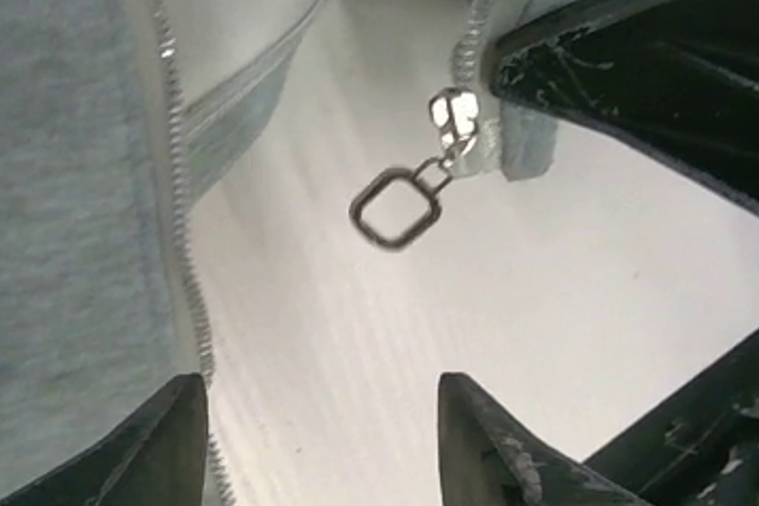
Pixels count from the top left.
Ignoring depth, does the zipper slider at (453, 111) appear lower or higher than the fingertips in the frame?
higher
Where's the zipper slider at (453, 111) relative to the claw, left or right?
right
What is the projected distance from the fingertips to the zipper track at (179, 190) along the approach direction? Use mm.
70 mm
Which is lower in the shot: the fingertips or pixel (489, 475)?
pixel (489, 475)
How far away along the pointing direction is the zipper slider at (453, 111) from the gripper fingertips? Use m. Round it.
0.06 m
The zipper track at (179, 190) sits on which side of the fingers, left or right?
left
